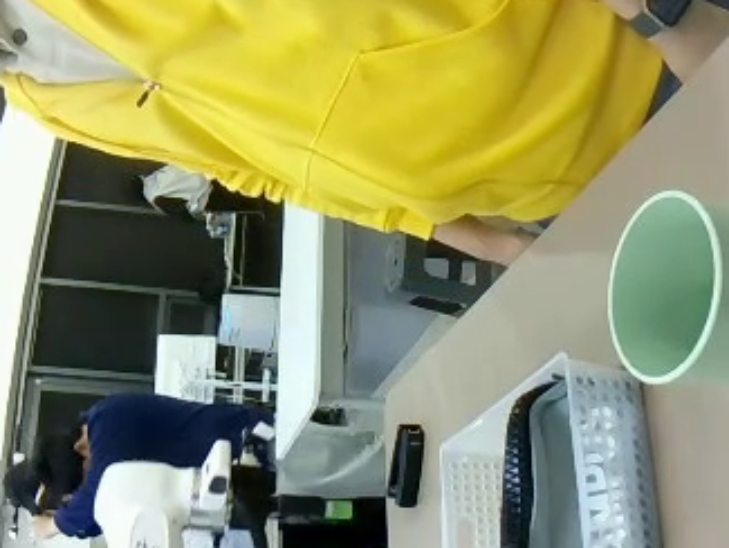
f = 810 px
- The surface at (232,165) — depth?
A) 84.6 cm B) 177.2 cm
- A) 84.6 cm
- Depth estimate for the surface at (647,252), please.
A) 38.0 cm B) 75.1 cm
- A) 38.0 cm
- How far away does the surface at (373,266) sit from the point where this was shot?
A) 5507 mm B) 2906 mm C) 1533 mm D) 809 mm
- B) 2906 mm
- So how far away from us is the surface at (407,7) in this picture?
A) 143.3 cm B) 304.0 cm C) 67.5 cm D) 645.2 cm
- C) 67.5 cm
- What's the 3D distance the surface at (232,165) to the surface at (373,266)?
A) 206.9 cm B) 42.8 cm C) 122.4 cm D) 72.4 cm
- A) 206.9 cm
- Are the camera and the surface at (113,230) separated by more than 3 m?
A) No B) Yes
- B) Yes
